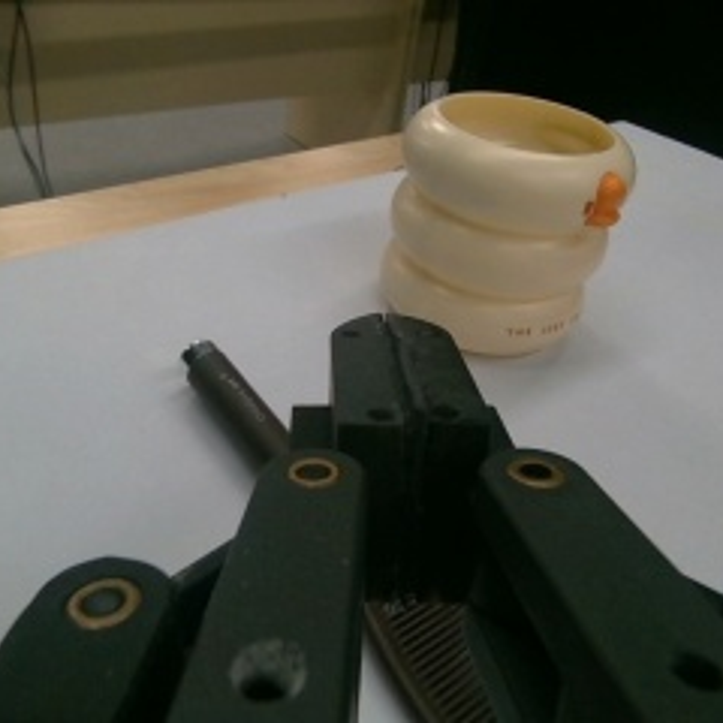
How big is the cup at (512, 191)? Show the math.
Physical size: about 12.7 cm
Endpoints: (484, 354), (529, 99)
Apparent size = sqrt((529 - 484)^2 + (354 - 99)^2) = 259 px
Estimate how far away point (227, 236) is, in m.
0.385
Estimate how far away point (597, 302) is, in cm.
36.8
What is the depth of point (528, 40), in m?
1.284
